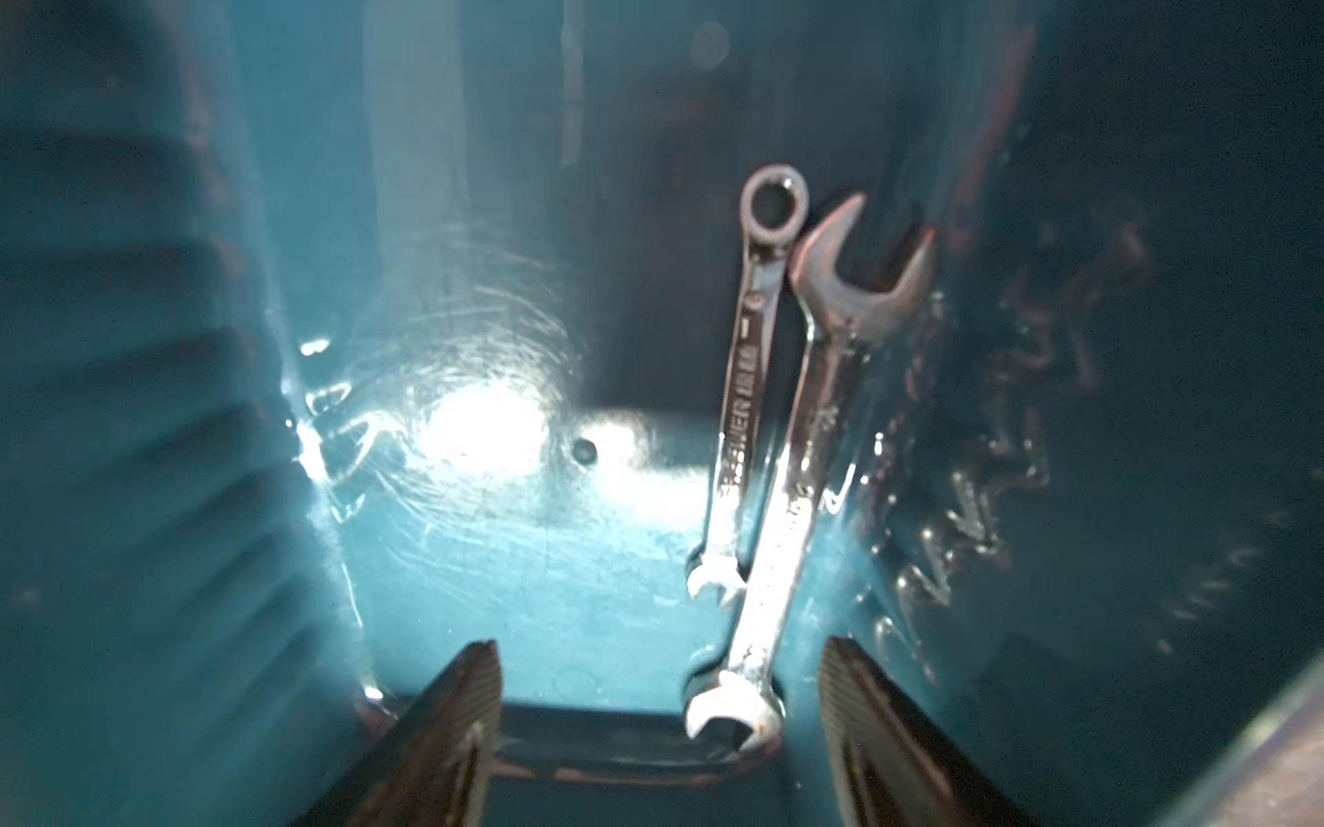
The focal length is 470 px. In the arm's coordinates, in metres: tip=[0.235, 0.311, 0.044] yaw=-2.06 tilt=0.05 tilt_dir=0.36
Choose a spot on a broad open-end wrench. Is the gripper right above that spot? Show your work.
Broad open-end wrench: at (852, 317)
Going straight down, the gripper lands at: (662, 559)
Gap right in the picture: about 0.038 m
Gap up in the picture: about 0.063 m
Picture right, in the arm's axes = (cos(yaw), sin(yaw)) = (cos(-2.06), sin(-2.06)) = (-0.470, -0.883)
Picture up, in the arm's axes = (-sin(yaw), cos(yaw)) = (0.883, -0.470)
Move = gap right * picture right + gap up * picture up = 0.038 * (-0.470, -0.883) + 0.063 * (0.883, -0.470) = (0.038, -0.063) m
New position = tip + move = (0.235, 0.311) + (0.038, -0.063) = (0.273, 0.248) m
Length of the move = sqrt(0.038^2 + (-0.063)^2) = 0.074 m
Lined up (within 0.02 m)? 0.074 >= 0.02, so no
